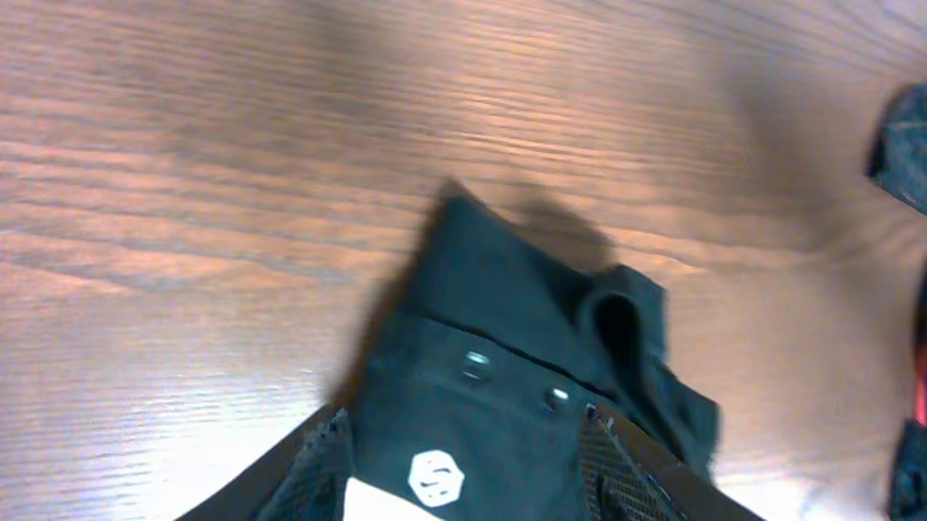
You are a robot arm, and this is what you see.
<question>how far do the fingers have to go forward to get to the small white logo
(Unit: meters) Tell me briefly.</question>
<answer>0.082 meters.</answer>
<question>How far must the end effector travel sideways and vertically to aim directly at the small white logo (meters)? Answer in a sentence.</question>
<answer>Move the gripper 0.014 meters to the left and 0.115 meters down.</answer>
